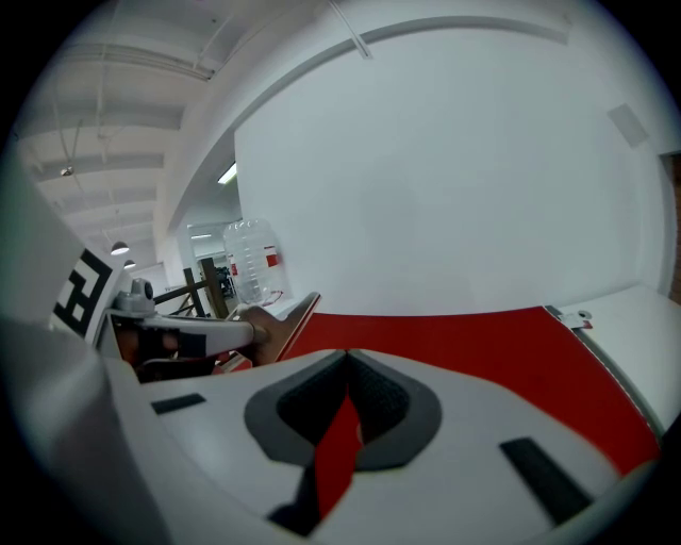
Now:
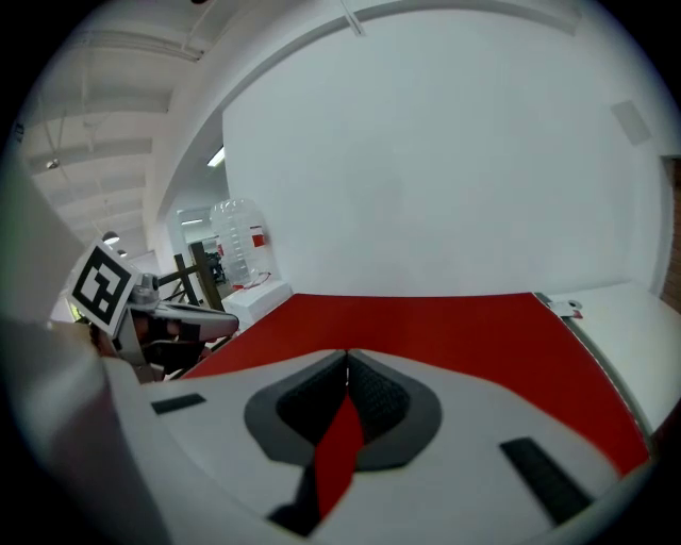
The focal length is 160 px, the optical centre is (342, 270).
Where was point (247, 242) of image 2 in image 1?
[261, 262]
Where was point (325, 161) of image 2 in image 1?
[337, 183]
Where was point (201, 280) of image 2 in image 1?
[210, 295]
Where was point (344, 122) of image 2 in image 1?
[355, 146]
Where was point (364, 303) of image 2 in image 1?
[378, 323]
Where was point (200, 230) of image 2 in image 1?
[210, 244]
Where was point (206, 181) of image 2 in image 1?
[217, 198]
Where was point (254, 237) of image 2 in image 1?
[268, 257]
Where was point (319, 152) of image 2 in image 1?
[332, 175]
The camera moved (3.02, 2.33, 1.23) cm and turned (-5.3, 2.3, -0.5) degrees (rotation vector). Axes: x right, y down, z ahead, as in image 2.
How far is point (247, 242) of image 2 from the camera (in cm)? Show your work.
Same point in image 1: (261, 262)
Lens distortion: too large to triangulate
Depth by eye ≈ 71.2 cm
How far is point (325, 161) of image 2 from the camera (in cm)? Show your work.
Same point in image 1: (337, 183)
Lens distortion: too large to triangulate
Depth by eye ≈ 60.7 cm
